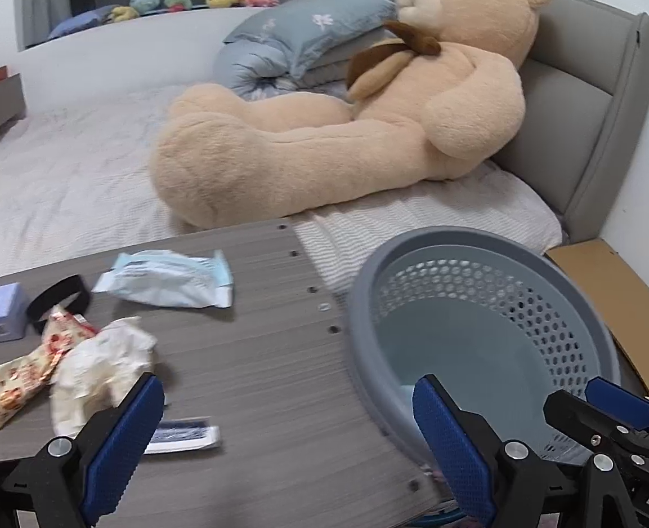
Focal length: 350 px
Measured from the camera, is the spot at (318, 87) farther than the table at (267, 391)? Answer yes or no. yes
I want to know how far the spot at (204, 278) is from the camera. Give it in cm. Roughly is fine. The spot at (204, 278) sits about 26 centimeters away.
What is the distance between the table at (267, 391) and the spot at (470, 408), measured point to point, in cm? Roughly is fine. 36 centimeters or so.
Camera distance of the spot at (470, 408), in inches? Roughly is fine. Approximately 17 inches.
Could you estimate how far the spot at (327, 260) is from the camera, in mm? Roughly 506 millimeters.
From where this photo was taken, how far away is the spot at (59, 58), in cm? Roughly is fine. I'd say 108 centimeters.
